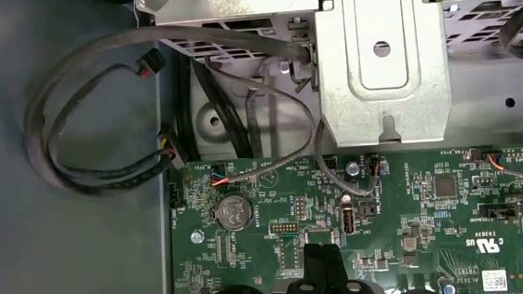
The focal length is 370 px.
Question: Would shifting the coin battery at column 234, row 210 to the right, in the camera's view, reduce its clearance from the silver bracket at column 381, row 46?
Answer: yes

Question: If the arm swaps the places of the coin battery at column 234, row 210 and the silver bracket at column 381, row 46, which way does the silver bracket at column 381, row 46 travel in the image, right or left?
Answer: left

